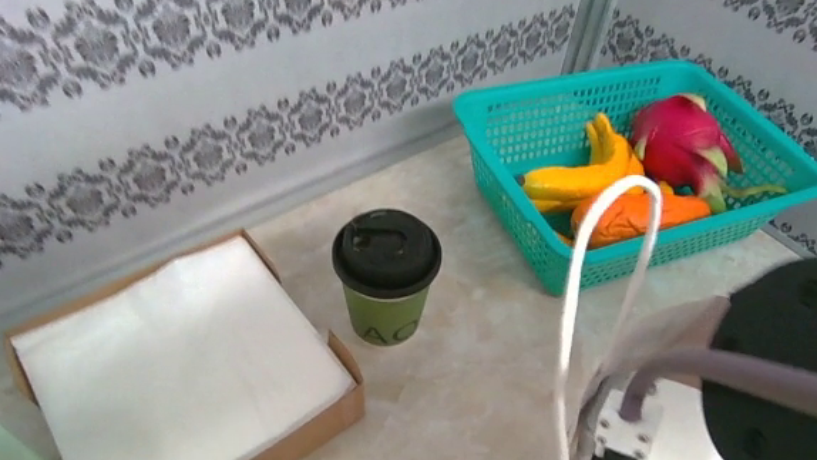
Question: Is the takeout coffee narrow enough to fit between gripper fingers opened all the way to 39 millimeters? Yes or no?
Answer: No.

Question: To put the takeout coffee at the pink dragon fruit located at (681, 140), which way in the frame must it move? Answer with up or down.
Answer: Up.

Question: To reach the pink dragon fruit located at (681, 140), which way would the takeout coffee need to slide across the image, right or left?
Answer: Right.

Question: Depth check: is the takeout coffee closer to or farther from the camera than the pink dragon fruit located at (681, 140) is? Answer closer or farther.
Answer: Closer.

